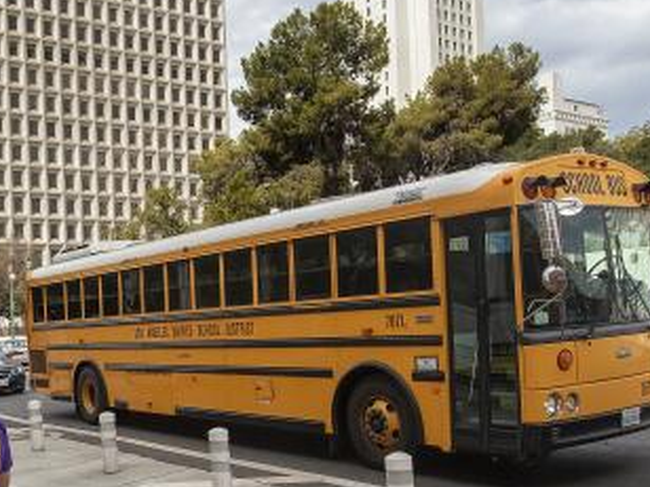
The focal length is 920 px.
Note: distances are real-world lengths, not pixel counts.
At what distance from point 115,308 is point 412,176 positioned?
19.6 metres

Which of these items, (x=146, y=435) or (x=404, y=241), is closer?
(x=404, y=241)

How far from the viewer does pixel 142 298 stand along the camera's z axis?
46.9 ft

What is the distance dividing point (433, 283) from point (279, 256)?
2.61 metres

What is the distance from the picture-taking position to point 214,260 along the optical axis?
497 inches

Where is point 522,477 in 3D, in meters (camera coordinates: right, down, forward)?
(2.03, 2.44, 9.50)

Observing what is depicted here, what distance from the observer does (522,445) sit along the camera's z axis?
27.8 ft

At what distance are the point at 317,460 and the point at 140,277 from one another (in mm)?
4826

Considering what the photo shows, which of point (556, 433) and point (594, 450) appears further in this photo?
point (594, 450)

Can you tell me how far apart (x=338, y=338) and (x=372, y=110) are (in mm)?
20973

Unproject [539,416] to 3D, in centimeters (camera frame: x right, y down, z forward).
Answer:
(194, 159, 844)

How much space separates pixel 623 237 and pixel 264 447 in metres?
5.41

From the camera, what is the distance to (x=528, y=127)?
35.9 m

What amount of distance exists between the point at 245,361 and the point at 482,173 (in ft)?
14.0

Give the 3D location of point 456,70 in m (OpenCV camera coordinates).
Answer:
(4.59, -6.02, 34.23)

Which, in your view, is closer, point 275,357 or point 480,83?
point 275,357

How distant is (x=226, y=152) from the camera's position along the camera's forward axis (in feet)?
104

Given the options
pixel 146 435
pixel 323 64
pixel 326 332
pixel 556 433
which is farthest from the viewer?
pixel 323 64

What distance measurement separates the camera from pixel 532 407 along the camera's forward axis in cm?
846

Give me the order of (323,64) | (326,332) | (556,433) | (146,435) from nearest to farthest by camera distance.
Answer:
(556,433)
(326,332)
(146,435)
(323,64)

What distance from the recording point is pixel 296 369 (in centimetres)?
1115

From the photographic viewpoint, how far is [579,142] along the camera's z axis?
4863 centimetres

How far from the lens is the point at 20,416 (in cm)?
1876
